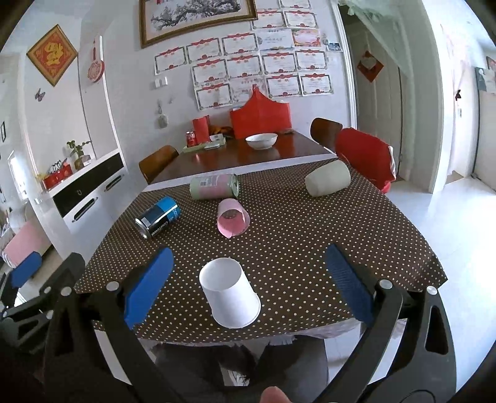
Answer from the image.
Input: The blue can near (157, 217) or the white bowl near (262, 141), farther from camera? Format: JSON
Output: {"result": "white bowl"}
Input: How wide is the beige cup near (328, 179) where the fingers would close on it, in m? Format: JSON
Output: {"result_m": 0.077}
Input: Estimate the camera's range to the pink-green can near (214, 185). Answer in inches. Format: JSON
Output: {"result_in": 21.2}
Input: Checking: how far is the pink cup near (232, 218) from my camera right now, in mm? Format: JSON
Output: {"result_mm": 410}
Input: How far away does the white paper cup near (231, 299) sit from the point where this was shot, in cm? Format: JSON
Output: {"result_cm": 20.2}
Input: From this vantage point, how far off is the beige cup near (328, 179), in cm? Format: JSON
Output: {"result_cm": 45.6}
